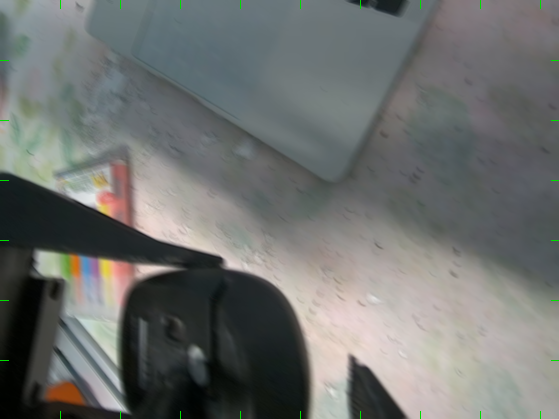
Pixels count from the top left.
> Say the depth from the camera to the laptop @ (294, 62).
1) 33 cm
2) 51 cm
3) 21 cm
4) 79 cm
3) 21 cm
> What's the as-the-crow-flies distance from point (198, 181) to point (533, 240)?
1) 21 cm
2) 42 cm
1) 21 cm
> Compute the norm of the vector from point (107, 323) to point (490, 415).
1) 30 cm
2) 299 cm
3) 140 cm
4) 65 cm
1) 30 cm
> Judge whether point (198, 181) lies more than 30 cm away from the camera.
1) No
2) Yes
1) No
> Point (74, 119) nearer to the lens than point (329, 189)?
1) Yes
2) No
2) No
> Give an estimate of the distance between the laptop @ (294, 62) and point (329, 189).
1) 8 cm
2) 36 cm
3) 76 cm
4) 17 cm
1) 8 cm
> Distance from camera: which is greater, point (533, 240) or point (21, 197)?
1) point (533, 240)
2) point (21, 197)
1) point (533, 240)
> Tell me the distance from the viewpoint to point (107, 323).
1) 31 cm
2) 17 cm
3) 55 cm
1) 31 cm
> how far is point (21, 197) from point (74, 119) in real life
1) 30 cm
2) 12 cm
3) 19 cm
1) 30 cm
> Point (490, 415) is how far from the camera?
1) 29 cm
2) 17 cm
2) 17 cm
